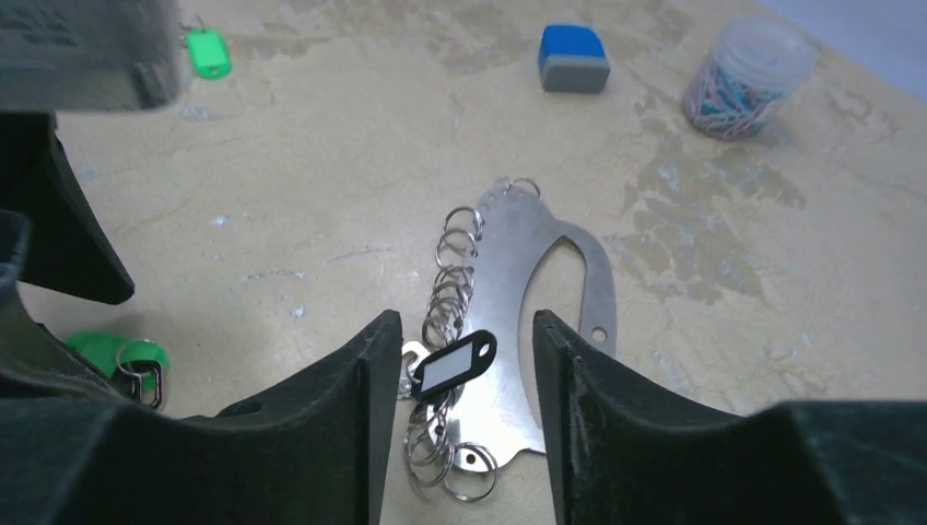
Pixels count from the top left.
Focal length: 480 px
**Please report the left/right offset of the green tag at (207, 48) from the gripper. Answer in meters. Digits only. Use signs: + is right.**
-0.173

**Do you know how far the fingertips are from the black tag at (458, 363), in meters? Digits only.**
0.053

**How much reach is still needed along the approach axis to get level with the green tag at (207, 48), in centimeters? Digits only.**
22.6

